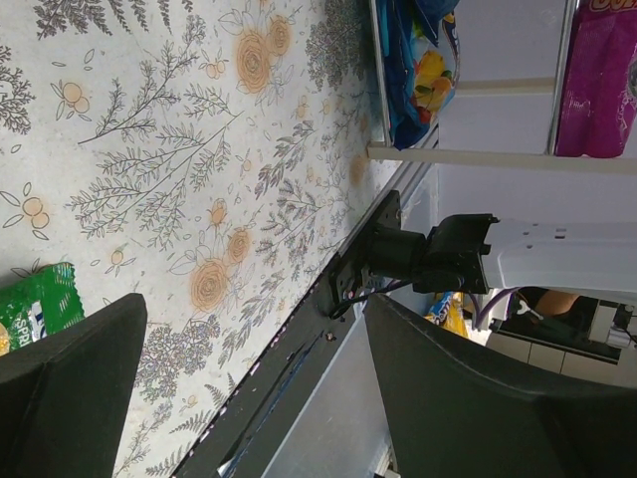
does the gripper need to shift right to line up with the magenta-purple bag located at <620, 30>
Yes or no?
Yes
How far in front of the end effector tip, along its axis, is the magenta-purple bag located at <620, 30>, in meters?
That'd be 0.251 m.
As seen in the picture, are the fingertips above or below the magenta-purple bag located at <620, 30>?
The fingertips appear below the magenta-purple bag located at <620, 30> in the picture.
